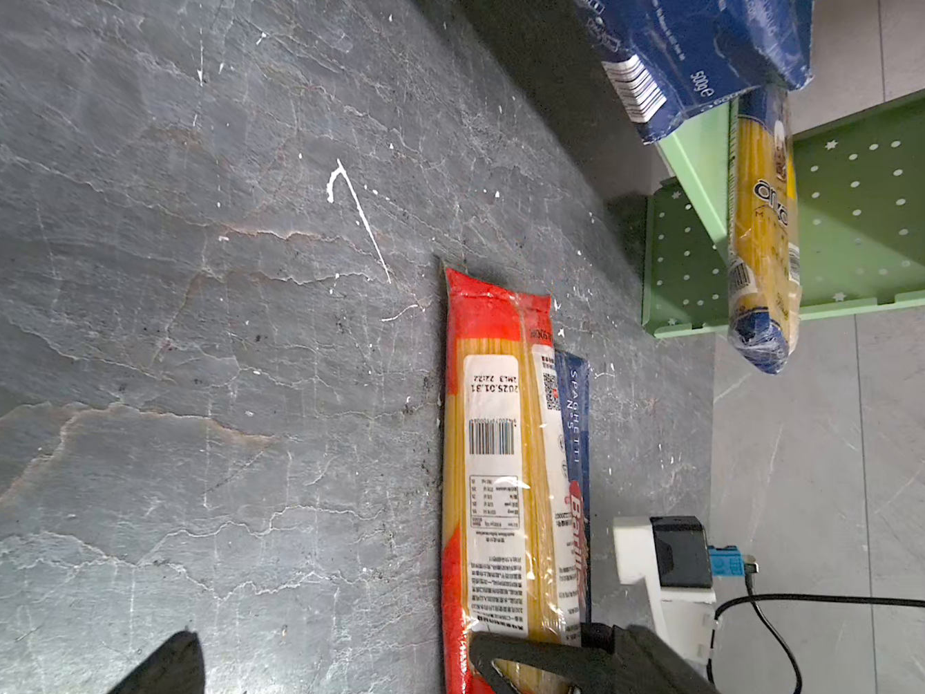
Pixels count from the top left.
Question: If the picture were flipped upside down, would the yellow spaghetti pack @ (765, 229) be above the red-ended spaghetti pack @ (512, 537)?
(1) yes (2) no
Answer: (2) no

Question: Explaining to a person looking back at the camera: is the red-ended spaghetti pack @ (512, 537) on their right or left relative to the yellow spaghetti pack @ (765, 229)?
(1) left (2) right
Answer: (2) right

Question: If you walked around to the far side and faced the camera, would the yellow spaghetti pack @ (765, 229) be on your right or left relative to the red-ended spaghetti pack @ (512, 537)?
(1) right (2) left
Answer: (2) left

